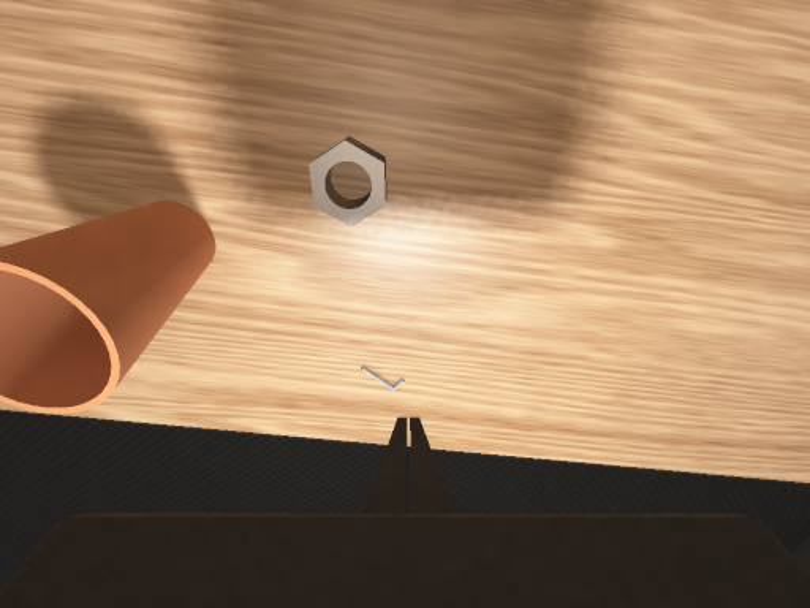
Horizontal alignment with the cup at x=108, y=285 requires moving which way, left or right?
Answer: left
Horizontal alignment with the hex key at x=382, y=380 requires moving which way, left or right?
Answer: left
Horizontal alignment with the nut at x=336, y=200 requires moving which way, left or right?
Answer: left
